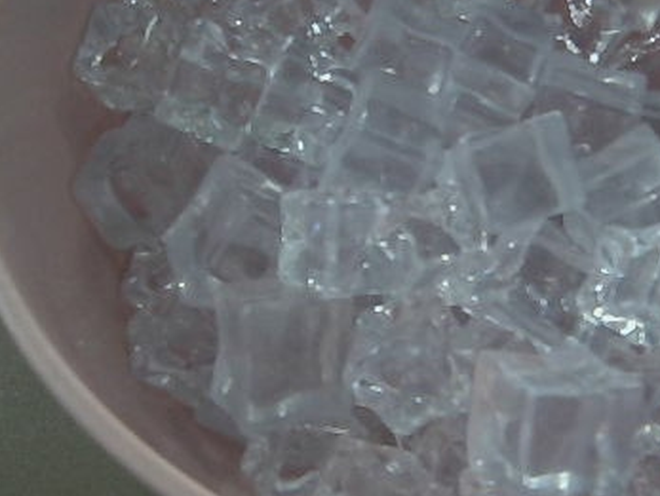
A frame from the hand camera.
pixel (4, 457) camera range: 21.9cm
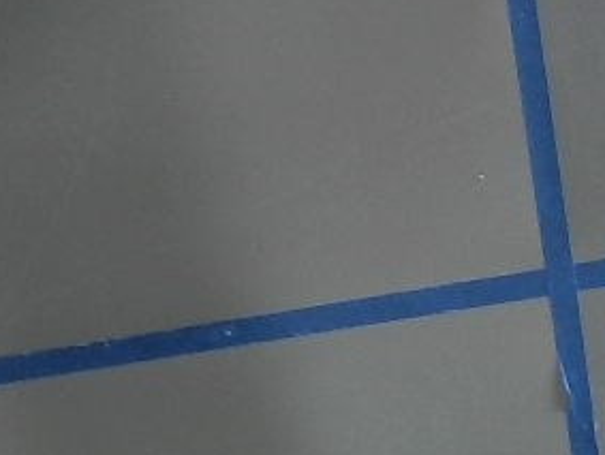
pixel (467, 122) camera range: 34.0cm
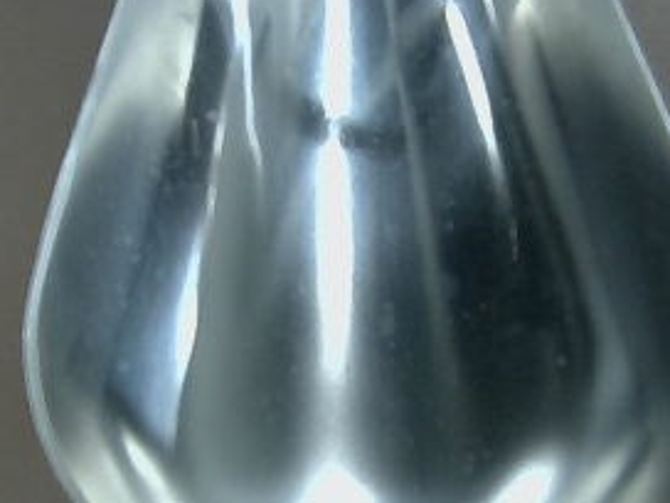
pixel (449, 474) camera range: 12.9cm
